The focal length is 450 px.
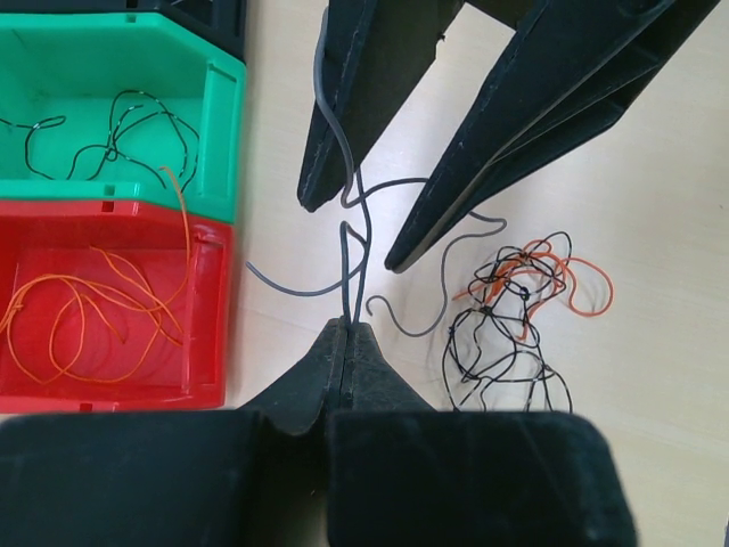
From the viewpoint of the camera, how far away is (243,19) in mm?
319

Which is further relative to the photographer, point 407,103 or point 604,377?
point 407,103

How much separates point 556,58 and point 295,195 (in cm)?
26.8

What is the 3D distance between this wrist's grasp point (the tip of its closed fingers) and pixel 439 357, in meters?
0.17

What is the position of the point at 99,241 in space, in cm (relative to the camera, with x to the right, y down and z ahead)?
(-18.6, -2.7, 30.6)

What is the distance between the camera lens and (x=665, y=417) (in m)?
0.30

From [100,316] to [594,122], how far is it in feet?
1.07

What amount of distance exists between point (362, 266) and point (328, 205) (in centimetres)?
5.3

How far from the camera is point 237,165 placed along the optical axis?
308 millimetres

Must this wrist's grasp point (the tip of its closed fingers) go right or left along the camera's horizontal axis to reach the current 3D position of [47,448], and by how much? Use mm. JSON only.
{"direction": "left", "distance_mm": 18}

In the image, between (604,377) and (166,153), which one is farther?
(166,153)

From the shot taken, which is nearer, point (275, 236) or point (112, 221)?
point (112, 221)

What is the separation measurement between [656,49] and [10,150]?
384mm

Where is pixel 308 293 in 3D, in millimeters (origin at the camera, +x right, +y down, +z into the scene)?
(-43, 10, 318)

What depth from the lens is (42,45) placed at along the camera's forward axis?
290 mm

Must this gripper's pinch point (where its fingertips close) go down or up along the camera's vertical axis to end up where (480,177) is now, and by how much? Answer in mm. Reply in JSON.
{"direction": "up", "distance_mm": 40}

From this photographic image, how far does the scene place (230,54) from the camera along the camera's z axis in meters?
0.31

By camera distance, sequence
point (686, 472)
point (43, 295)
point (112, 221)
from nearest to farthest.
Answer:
point (112, 221), point (686, 472), point (43, 295)

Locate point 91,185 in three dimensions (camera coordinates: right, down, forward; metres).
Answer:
(-0.161, -0.055, 0.257)

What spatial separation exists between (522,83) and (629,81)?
0.04 m

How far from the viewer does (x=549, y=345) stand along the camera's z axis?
1.014ft

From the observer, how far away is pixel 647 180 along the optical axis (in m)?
0.33

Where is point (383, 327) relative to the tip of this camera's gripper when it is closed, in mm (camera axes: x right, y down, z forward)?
(17, 17, 164)

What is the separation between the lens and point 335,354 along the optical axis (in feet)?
0.36

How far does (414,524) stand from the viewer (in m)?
0.03

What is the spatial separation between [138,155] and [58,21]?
9.2 cm

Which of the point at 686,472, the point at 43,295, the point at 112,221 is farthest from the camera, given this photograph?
the point at 43,295
